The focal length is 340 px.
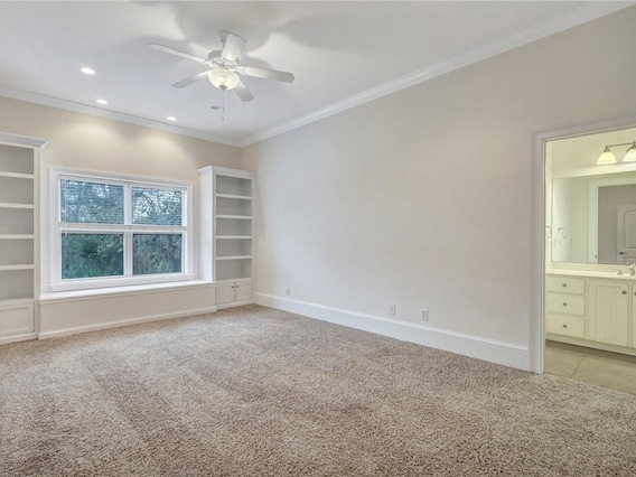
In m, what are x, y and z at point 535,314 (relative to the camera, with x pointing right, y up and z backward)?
(1.92, -0.67, -3.09)

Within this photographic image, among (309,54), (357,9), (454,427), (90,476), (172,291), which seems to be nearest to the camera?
(90,476)

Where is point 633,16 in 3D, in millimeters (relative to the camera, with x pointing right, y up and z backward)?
(2336, 1651, -2634)

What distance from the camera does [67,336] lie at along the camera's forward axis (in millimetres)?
3990

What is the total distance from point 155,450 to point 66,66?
12.4 ft

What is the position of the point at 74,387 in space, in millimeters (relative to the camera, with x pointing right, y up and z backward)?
(-1960, -1202, -2650)

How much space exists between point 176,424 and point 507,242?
3115 millimetres

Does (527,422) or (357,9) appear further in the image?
(357,9)

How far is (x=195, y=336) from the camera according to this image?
13.4ft

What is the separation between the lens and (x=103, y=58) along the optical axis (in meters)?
3.30

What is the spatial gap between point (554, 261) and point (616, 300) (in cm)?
84

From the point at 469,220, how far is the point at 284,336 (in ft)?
8.03

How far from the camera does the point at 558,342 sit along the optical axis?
14.2 feet

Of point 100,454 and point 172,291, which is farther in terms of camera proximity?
point 172,291

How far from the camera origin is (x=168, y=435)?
204cm

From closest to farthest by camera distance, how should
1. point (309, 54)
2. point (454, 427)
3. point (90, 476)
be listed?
point (90, 476)
point (454, 427)
point (309, 54)

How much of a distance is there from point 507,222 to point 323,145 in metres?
2.66

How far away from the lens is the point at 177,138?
549cm

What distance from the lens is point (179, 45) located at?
10.2 feet

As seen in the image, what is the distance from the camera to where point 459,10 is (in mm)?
2732

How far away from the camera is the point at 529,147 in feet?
10.3

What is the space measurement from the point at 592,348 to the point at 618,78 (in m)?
2.94

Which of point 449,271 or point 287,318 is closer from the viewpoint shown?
point 449,271
